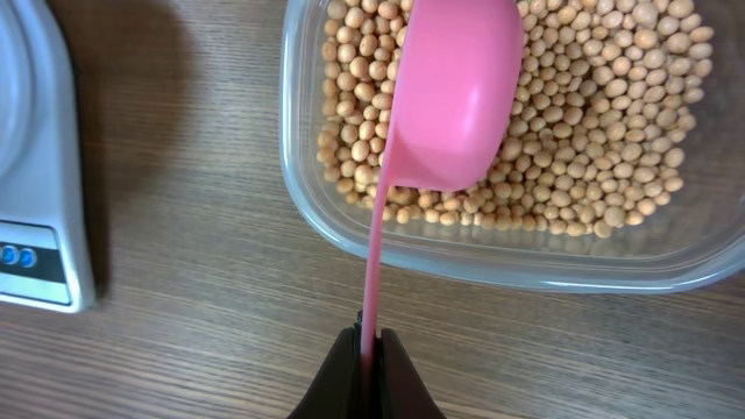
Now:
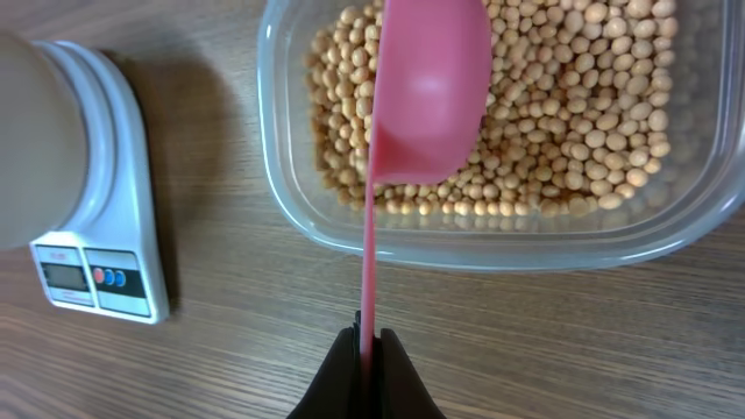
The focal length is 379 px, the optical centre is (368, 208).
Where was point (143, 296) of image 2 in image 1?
[62, 280]
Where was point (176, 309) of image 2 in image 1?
[104, 295]
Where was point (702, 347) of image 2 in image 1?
[652, 350]
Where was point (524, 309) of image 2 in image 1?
[507, 312]
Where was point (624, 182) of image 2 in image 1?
[634, 209]
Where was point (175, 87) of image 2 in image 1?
[121, 30]
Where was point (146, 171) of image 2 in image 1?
[74, 129]
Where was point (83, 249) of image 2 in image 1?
out of view
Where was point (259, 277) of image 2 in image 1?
[219, 265]
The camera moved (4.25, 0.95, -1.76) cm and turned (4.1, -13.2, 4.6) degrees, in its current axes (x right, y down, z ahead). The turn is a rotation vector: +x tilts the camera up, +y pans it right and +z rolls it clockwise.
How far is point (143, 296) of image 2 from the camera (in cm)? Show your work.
In image 1: (62, 280)
Lens distortion: small
Corrected for the turn = (62, 280) rotated by (-4.1, 13.2, -4.6) degrees = (188, 315)
Shift in x = 188 − 143 = 45 px
Pixels from centre = 188 − 368 = -180 px
Depth = (focal length × move right − pixels from centre × move ahead) ÷ shift = (379 × 4.25 − (-180) × (-1.76)) ÷ 45 = (1610.75 − 316.8) ÷ 45 = 1293.95 ÷ 45 = 28.8 cm
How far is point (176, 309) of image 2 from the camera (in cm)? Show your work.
In image 1: (104, 295)
Lens distortion: small
Corrected for the turn = (104, 295) rotated by (-4.1, 13.2, -4.6) degrees = (222, 328)
Shift in x = 222 − 176 = 46 px
Pixels from centre = 222 − 368 = -146 px
Depth = (focal length × move right − pixels from centre × move ahead) ÷ shift = (379 × 4.25 − (-146) × (-1.76)) ÷ 46 = (1610.75 − 256.96) ÷ 46 = 1353.79 ÷ 46 = 29.4 cm
